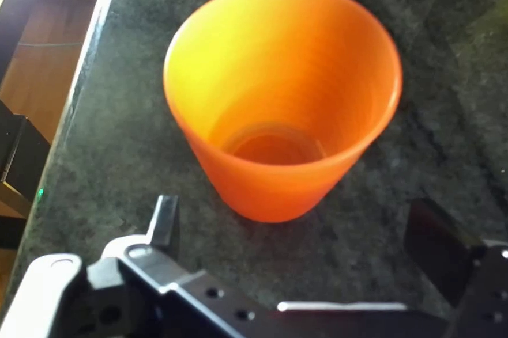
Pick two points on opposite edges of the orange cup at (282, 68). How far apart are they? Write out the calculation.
Real span ≈ 7.7 cm
Edge pixels: (189, 144), (360, 5)
Span in pixels = √((360 − 189)² + (144 − 5)²) = 220 px
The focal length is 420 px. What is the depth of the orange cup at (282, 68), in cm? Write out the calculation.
Distance from the camera = focal length × real span / span in pixels = 420 × 7.7 / 220 = 14.7 cm
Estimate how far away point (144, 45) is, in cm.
25.8
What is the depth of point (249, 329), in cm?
8.1
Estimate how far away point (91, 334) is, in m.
0.113
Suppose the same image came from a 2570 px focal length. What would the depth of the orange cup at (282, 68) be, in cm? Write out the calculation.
Distance from the camera = focal length × real span / span in pixels = 2570 × 7.7 / 220 = 90.0 cm
